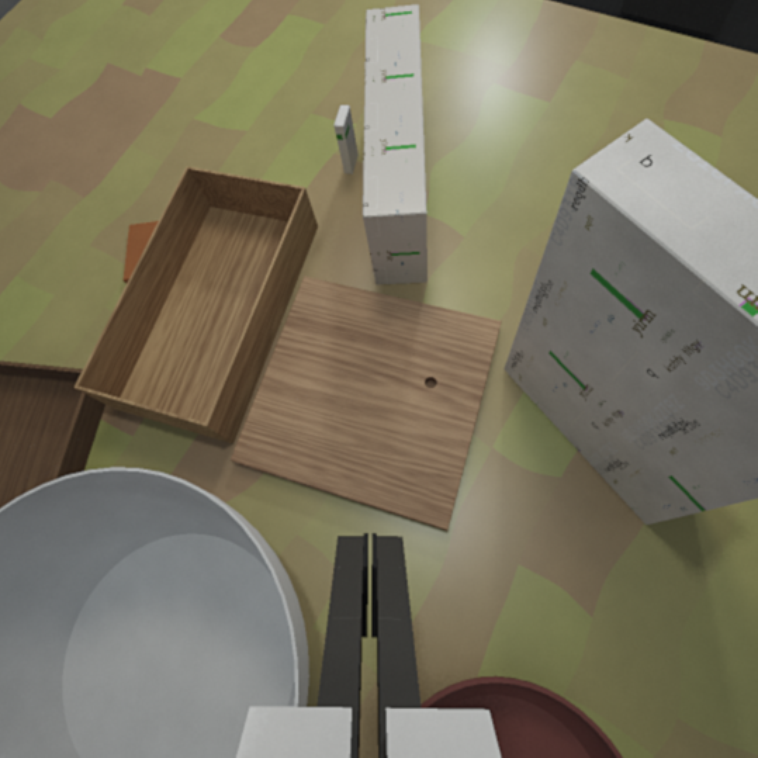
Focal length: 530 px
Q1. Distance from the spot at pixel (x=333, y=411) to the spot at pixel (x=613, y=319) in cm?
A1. 20.7

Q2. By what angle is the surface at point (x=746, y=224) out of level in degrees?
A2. 0

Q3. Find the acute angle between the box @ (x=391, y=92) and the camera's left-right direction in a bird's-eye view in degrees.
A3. 90

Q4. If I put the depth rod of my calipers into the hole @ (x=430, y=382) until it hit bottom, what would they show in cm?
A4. 1.0

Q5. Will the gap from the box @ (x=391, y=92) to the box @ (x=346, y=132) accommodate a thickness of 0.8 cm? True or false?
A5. true

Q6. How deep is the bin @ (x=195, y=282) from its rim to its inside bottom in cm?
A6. 4.9

